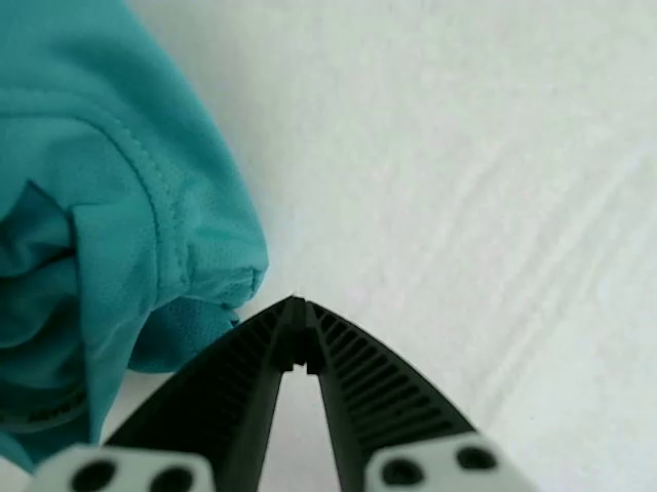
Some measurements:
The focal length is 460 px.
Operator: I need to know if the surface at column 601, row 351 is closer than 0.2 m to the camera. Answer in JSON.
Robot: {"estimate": true}
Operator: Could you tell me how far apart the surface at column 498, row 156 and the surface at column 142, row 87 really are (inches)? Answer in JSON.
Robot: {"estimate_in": 3.6}
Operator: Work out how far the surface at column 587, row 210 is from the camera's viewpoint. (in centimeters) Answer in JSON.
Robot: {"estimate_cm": 13.3}
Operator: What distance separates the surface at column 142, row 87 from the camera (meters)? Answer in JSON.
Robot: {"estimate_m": 0.101}
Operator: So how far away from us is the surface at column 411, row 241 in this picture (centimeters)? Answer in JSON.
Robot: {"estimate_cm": 13.8}
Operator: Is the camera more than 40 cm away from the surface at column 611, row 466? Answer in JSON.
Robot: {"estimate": false}
